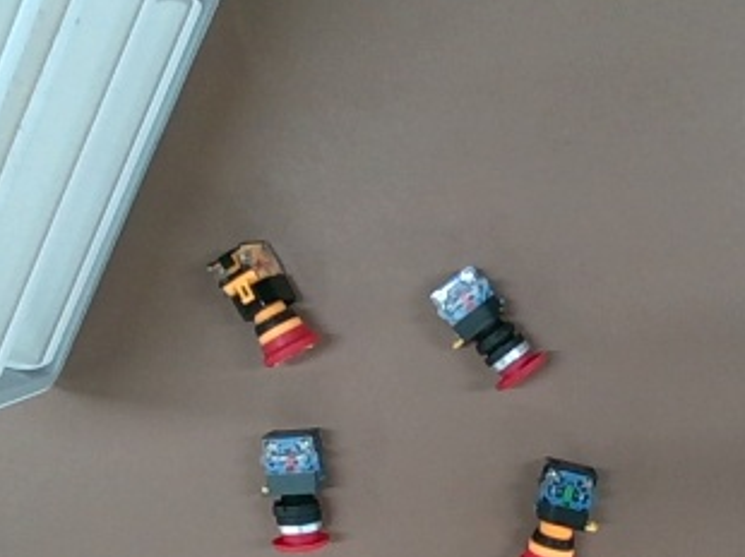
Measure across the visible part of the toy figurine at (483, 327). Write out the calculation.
Real span ≈ 7.8 cm
Opposite edges: (448, 282), (523, 379)
Span in the image = √((523 - 448)² + (379 - 282)²) = 123 px
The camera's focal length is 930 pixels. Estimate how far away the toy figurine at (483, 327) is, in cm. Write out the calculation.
Distance from the camera = focal length × real span / span in the image = 930 × 7.8 / 123 = 59.0 cm
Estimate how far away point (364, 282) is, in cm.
60.1
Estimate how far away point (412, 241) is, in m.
0.60
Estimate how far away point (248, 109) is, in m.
0.58
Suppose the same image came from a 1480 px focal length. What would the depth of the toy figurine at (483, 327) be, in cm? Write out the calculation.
Distance from the camera = focal length × real span / span in the image = 1480 × 7.8 / 123 = 93.9 cm
